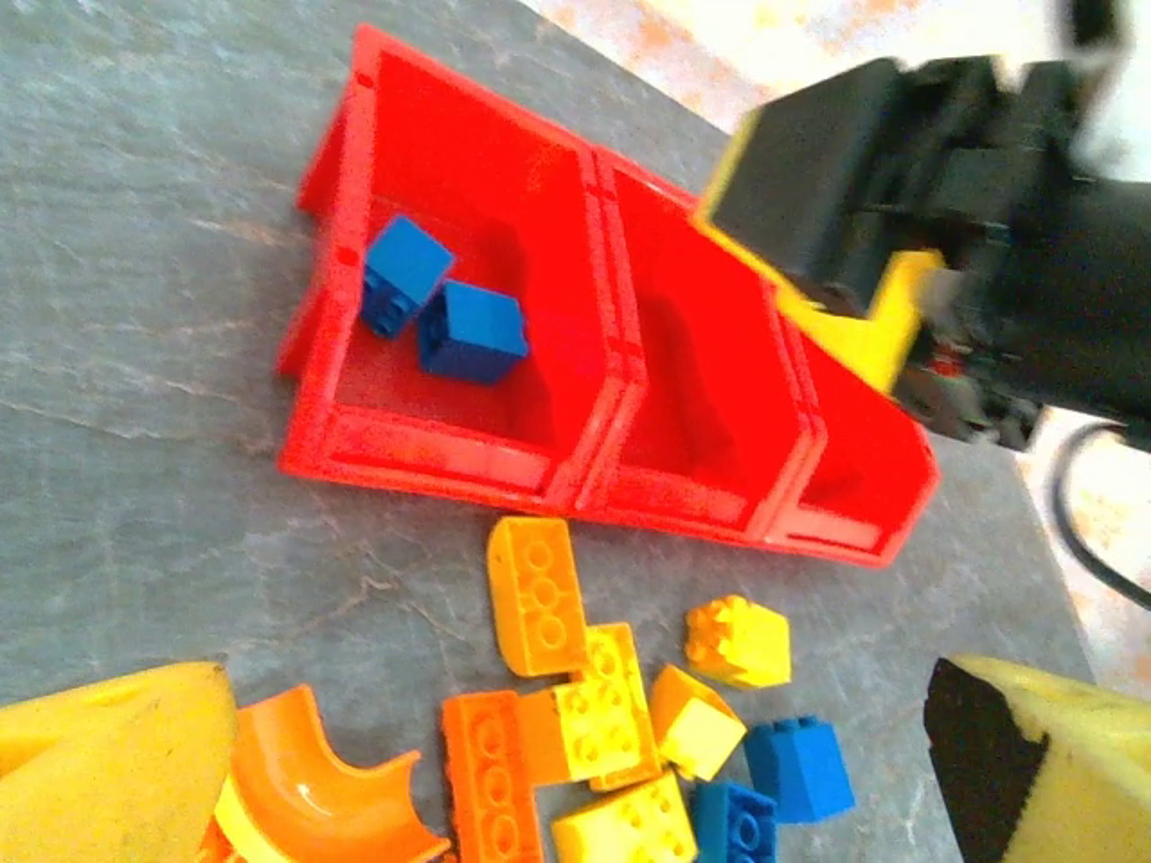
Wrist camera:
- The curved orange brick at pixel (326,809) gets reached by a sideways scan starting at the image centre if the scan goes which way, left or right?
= left
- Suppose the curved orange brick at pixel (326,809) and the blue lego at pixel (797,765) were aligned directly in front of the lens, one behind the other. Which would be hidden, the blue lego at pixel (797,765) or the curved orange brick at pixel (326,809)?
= the blue lego
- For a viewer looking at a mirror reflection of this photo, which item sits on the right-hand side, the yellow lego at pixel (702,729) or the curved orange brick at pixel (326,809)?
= the curved orange brick
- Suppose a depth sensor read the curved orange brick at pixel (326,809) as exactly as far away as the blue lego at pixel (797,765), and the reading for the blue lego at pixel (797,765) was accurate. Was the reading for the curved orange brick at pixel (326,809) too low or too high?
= too high
